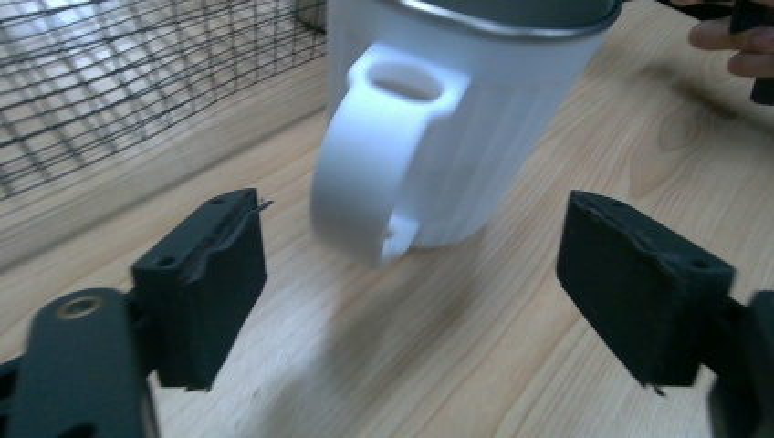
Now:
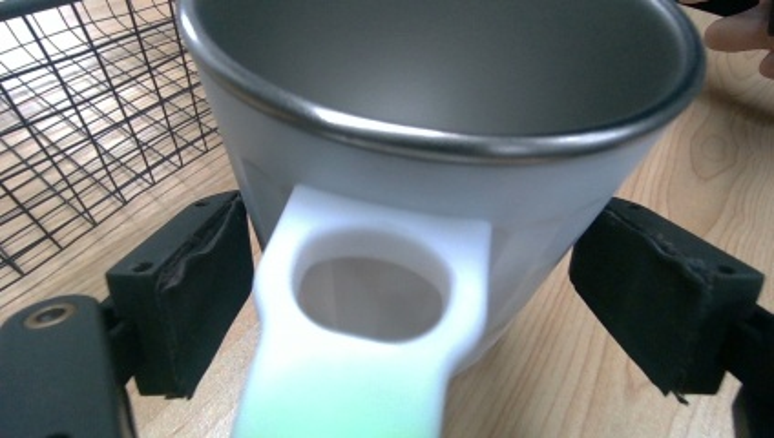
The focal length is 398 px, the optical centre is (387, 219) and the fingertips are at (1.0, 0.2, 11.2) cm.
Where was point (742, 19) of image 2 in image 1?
[718, 23]
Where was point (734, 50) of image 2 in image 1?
[709, 51]
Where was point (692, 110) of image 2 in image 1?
[668, 99]
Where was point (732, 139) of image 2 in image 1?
[697, 125]
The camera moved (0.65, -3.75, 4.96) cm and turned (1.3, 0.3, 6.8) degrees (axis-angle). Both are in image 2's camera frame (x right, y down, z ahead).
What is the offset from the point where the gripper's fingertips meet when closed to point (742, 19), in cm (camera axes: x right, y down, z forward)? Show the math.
In image 1: (718, 23)
Lens distortion: small
Without the rotation = (718, 23) rotated by (-1.3, -0.3, -6.8) degrees = (686, -2)
Disparity in x = 686 − 742 = -56 px
Pixels from centre = 686 − 387 = 299 px
Depth = (focal length × move right − pixels from centre × move ahead) / disparity = (398 × 0.65 − 299 × 4.96) / (-56) = (258.7 − 1483.04) / (-56) = -1224.34 / (-56) = 21.9 cm
Right of the camera ≈ 19.7 cm
Down from the camera ≈ -11.2 cm
From the fingertips = (right, down, depth) − fingertips = (19.7, -11.2, 21.9) − (1.0, 0.2, 11.2) = (18.7, -11.4, 10.7) cm
Between the fingers? no
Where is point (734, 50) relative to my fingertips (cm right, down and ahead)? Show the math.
In image 1: (709, 51)
Lens distortion: small
Without the rotation = (709, 51) rotated by (-1.3, -0.3, -6.8) degrees = (681, 26)
Disparity in x = 681 − 734 = -53 px
Pixels from centre = 681 − 387 = 294 px
Depth = (focal length × move right − pixels from centre × move ahead) / disparity = (398 × 0.65 − 294 × 4.96) / (-53) = (258.7 − 1458.24) / (-53) = -1199.54 / (-53) = 22.6 cm
Right of the camera ≈ 19.9 cm
Down from the camera ≈ -9.7 cm
From the fingertips = (right, down, depth) − fingertips = (19.9, -9.7, 22.6) − (1.0, 0.2, 11.2) = (18.9, -9.9, 11.4) cm
Between the fingers? no
